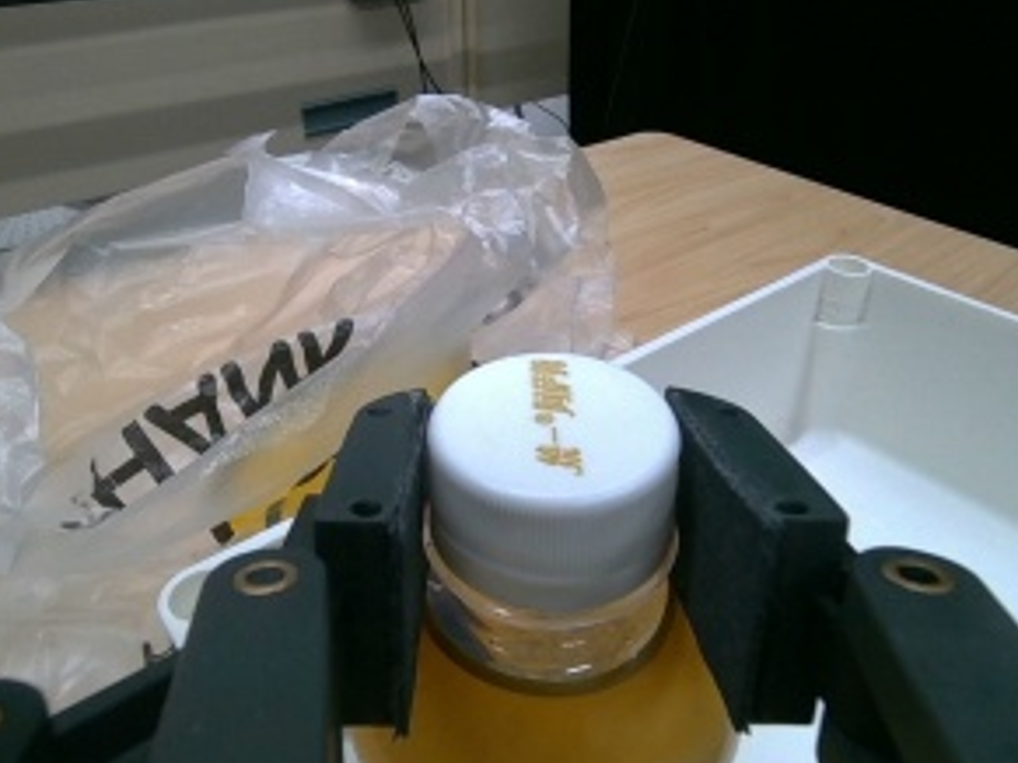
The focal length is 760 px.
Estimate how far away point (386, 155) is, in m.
0.359
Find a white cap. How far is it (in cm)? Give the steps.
Location: (554, 435)
Endpoints: (428, 483), (673, 483)
Size in pixels = 673 − 428 = 245 px
Real size ≈ 2.6 cm
Distance from the camera = focal length × real size / size in pixels = 760 × 2.6 / 245 = 8.1 cm
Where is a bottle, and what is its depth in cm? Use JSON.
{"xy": [568, 733], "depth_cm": 8.0}
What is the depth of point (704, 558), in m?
0.081
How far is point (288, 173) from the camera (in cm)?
34.8
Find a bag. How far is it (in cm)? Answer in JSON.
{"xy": [68, 397], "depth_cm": 33.4}
